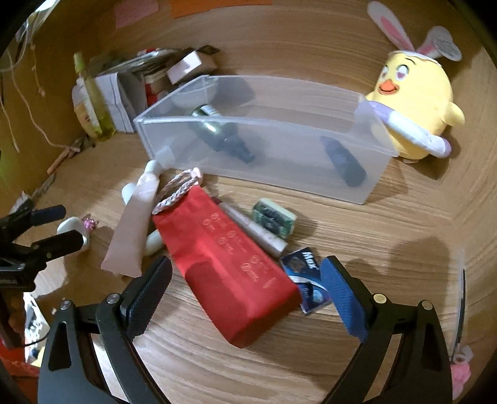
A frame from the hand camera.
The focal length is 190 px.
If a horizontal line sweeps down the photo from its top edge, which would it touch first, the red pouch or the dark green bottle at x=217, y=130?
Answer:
the dark green bottle
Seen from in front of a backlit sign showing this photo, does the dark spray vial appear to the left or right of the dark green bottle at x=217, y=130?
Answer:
right
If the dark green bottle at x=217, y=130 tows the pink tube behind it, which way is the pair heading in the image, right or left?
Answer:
right
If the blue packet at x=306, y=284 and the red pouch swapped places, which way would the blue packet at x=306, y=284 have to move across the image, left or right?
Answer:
left
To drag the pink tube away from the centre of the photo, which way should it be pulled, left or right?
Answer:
left
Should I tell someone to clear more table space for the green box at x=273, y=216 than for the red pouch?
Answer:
no
